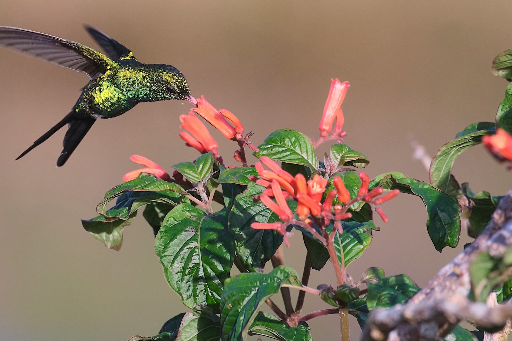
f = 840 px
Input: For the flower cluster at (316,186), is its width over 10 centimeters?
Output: Nope
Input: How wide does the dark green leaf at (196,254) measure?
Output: Approximately 3.4 centimeters
